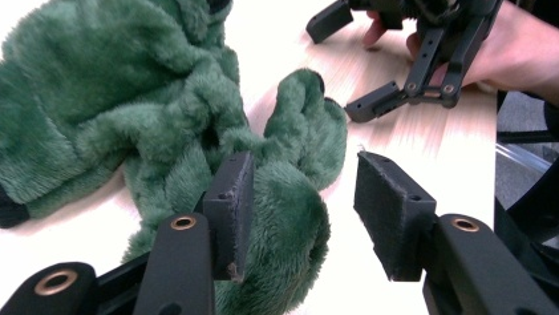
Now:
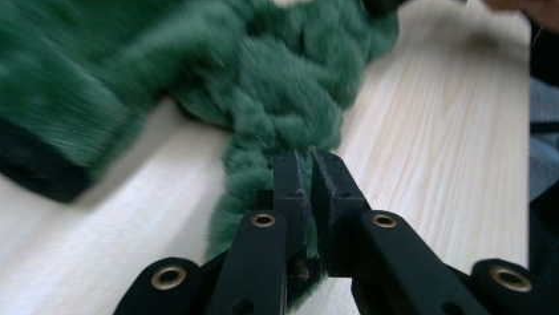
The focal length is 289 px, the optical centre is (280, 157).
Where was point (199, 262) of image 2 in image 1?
hidden
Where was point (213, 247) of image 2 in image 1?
hidden
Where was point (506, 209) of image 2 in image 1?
[476, 212]
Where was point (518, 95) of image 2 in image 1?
[488, 113]
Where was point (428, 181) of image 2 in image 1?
hidden
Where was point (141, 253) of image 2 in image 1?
hidden
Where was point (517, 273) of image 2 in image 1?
on the gripper
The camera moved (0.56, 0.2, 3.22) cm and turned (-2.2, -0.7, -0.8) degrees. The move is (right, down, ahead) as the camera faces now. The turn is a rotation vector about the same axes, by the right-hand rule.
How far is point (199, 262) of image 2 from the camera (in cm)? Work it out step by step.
In image 1: hidden, so can't triangulate
Estimated depth ≈ 11.8 cm
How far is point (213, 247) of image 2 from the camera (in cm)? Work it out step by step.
In image 1: hidden, so can't triangulate
Estimated depth ≈ 11.3 cm
